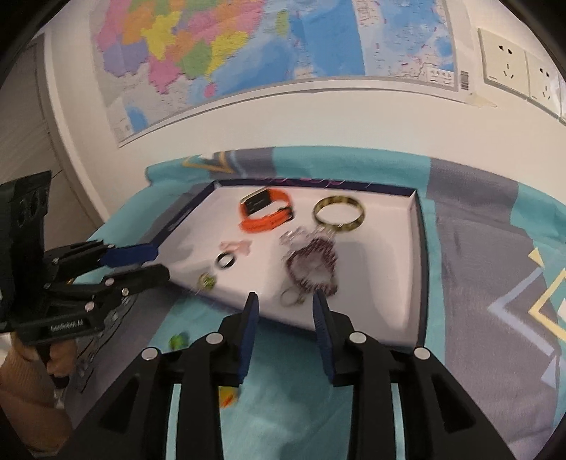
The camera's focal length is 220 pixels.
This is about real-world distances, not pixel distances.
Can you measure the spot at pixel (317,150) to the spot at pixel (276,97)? 0.112 metres.
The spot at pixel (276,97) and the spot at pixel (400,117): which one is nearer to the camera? The spot at pixel (400,117).
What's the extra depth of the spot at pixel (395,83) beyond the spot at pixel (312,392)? 0.080 metres.
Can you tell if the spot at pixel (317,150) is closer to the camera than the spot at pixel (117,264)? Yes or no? No.
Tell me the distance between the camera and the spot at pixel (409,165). 0.260 metres.
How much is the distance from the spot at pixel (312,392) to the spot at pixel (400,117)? 0.335 metres.
